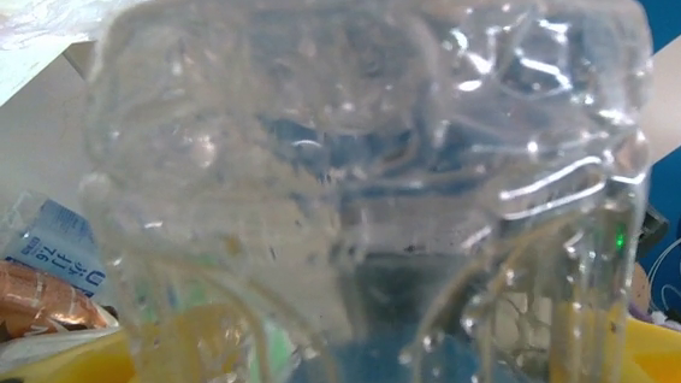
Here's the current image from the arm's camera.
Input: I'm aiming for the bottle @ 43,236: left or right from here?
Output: Left.
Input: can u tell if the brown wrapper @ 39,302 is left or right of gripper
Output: Left.
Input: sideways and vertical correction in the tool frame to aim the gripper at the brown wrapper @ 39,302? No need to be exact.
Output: 26 cm left / 18 cm down.
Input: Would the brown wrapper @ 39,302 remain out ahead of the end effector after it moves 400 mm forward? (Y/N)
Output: N.
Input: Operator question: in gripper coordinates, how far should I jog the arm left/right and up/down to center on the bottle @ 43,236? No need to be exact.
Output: 29 cm left / 16 cm down.
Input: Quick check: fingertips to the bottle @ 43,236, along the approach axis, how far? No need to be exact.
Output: 25 cm.
